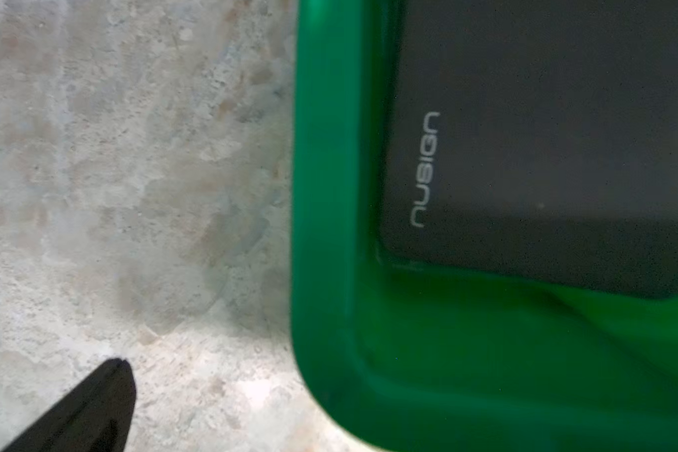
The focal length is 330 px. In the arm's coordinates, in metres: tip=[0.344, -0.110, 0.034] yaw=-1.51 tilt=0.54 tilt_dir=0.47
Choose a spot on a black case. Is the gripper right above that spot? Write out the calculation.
Black case: pixel (572, 1)
Spot straight below the gripper: (308, 334)
Gap right in the image ≈ 0.069 m
Gap up in the image ≈ 0.089 m
Image right, in the arm's axes = (cos(yaw), sin(yaw)) = (cos(-1.51), sin(-1.51)) = (0.061, -0.998)
Image up, in the arm's axes = (-sin(yaw), cos(yaw)) = (0.998, 0.061)
Move = gap right × image right + gap up × image up = 0.069 × (0.061, -0.998) + 0.089 × (0.998, 0.061) = (0.093, -0.063) m
New position = tip + move = (0.344, -0.110) + (0.093, -0.063) = (0.437, -0.173) m
Distance to move = √(0.093² + (-0.063)²) = 0.112 m
Lined up (within 0.02 m)? 0.112 ≥ 0.02, so no
